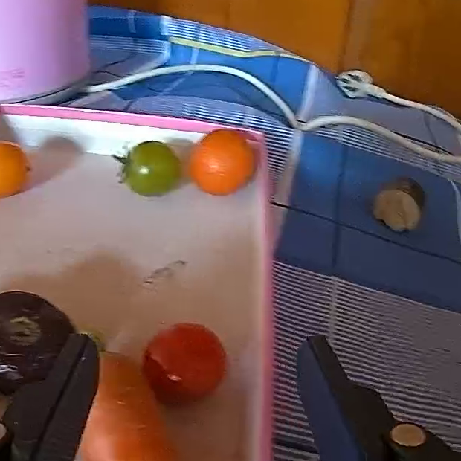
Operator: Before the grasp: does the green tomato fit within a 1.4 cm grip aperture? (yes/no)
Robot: no
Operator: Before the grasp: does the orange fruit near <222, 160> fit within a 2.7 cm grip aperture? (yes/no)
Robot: no
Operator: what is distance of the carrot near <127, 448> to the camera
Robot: 11.7 cm
